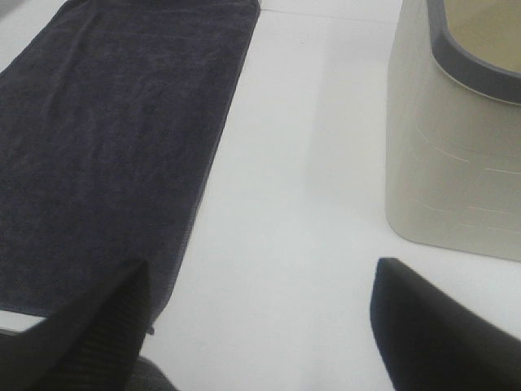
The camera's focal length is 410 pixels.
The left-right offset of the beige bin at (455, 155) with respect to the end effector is six inches right.
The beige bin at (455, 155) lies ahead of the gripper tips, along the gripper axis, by seven inches.
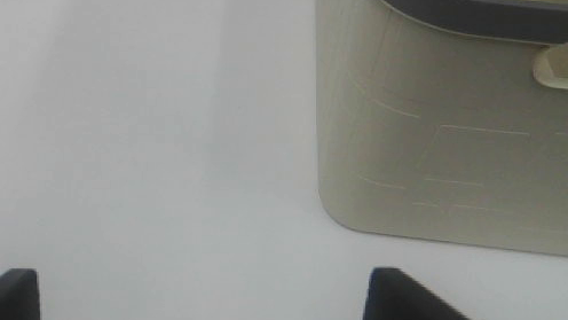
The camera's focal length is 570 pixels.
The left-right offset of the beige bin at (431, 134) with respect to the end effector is five inches right.
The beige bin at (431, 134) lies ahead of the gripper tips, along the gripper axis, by eight inches.
